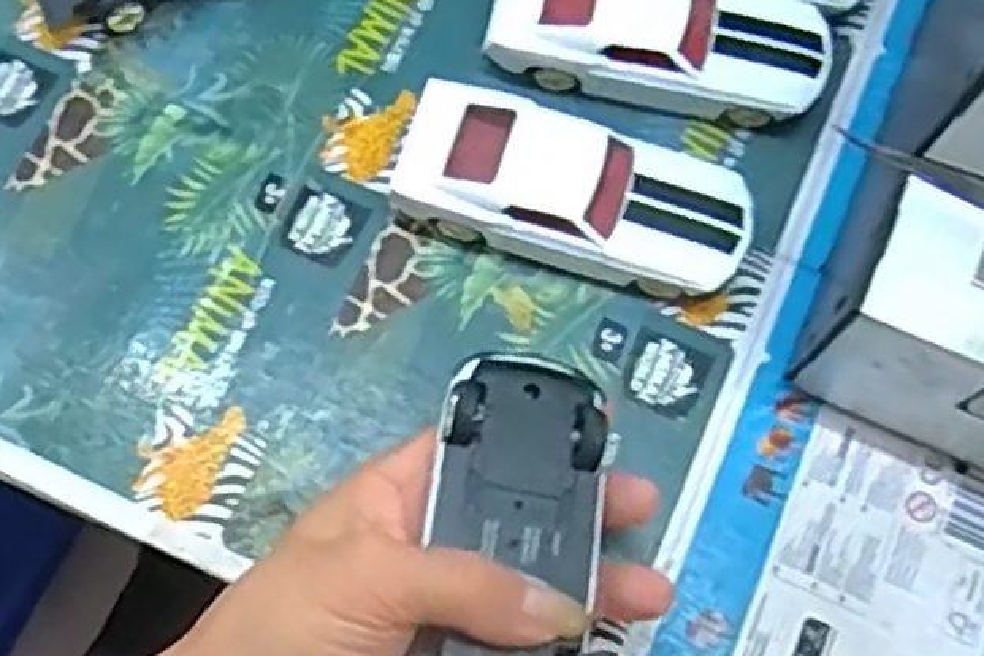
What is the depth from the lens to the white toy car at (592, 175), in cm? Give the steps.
Opposite edges: (404, 136), (744, 255)
True size across the line of sight: about 13.3 cm
Size in the image = sqrt((744 - 404)^2 + (255 - 136)^2) = 360 px
Focal length: about 1120 px
Distance from the camera = focal length * true size / size in the image = 1120 * 13.3 / 360 = 41.4 cm
